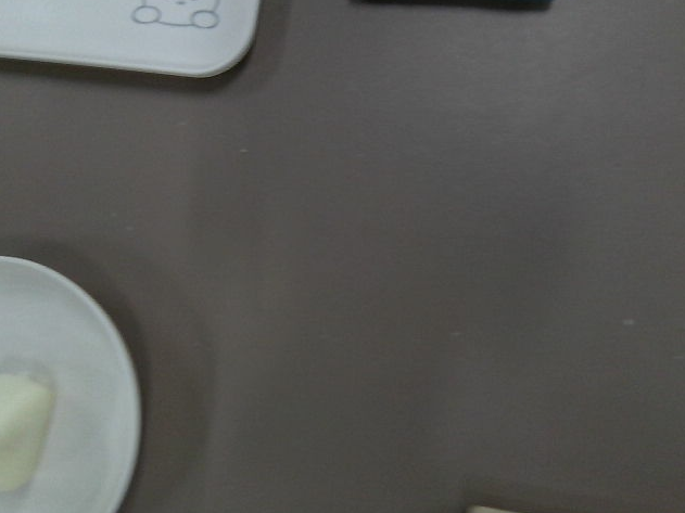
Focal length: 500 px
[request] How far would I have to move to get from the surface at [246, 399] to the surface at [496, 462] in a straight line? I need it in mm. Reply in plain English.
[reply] The surface at [246, 399] and the surface at [496, 462] sit about 147 millimetres from each other.
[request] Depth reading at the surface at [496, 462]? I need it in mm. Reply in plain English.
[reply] The depth of the surface at [496, 462] is 278 millimetres.
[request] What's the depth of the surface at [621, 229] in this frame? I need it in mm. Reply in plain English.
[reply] The surface at [621, 229] appears at a camera distance of 276 millimetres.
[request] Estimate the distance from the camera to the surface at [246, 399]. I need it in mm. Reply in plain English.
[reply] The camera sees the surface at [246, 399] at a depth of 301 millimetres.
